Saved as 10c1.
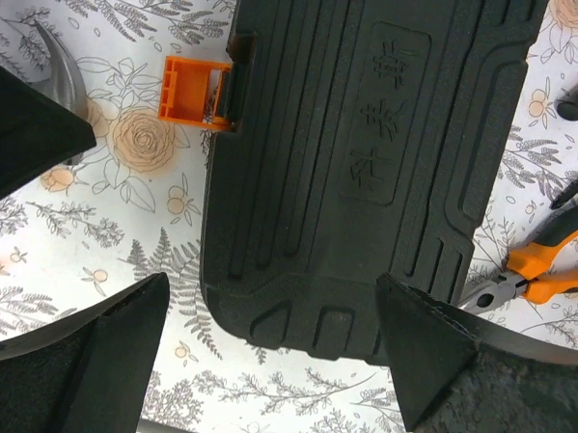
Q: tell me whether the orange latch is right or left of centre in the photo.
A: left
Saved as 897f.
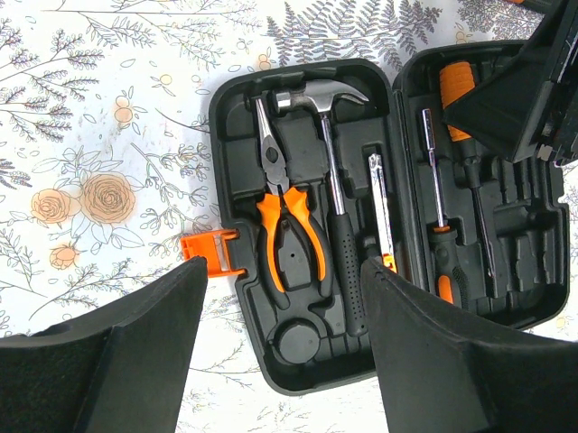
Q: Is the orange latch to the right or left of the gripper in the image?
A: left
